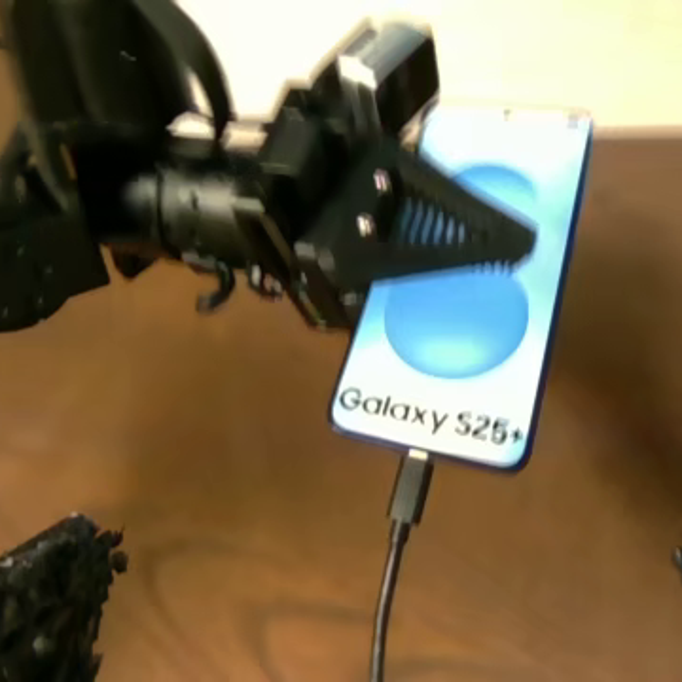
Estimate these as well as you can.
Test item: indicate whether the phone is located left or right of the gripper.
right

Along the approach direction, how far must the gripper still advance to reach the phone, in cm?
12.3 centimeters

